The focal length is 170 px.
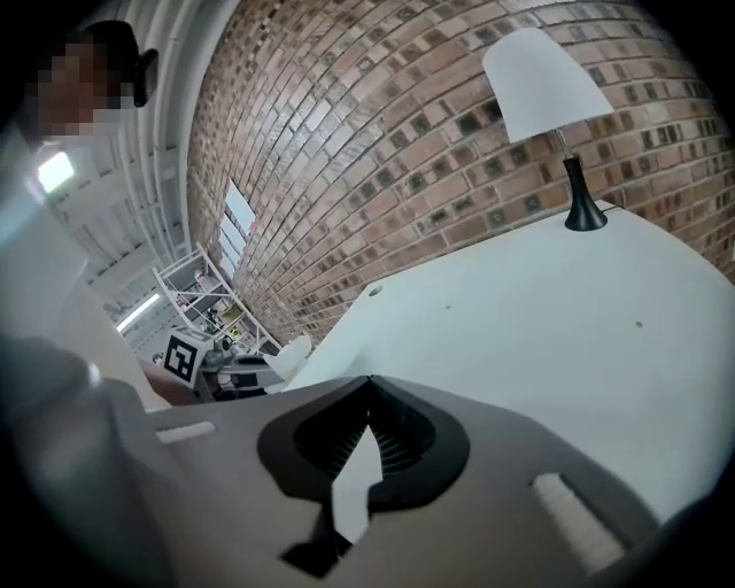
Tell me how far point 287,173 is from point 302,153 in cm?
11.8

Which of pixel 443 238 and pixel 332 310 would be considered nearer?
pixel 443 238

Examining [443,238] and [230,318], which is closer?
[443,238]

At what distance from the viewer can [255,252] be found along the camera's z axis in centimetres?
101.2

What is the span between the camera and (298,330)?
140.8 centimetres

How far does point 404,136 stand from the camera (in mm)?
355

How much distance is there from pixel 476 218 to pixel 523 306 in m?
0.310

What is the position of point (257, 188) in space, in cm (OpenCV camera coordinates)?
(-54.0, -50.4, 68.3)

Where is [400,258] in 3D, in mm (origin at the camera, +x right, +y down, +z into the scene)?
(109, -116, 586)

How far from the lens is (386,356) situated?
0.291 meters

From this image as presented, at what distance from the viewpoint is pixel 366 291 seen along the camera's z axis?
65.2 cm

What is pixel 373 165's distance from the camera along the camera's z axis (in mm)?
439

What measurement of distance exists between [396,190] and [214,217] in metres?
1.487

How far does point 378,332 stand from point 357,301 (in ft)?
0.858

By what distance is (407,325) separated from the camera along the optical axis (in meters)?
0.329

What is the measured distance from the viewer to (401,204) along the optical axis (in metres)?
0.476

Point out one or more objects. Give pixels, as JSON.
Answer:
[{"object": "table", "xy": [551, 323]}, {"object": "white-shaded lamp", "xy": [546, 86]}]

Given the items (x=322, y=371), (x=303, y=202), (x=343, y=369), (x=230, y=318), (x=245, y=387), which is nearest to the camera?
(x=245, y=387)
